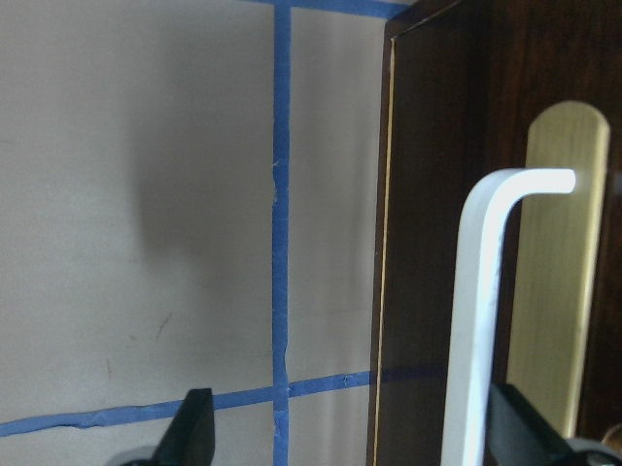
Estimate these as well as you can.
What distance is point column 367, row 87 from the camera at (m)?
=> 0.28 meters
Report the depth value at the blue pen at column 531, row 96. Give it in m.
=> There isn't a blue pen in this view.
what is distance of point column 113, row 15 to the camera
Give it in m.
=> 0.23 meters
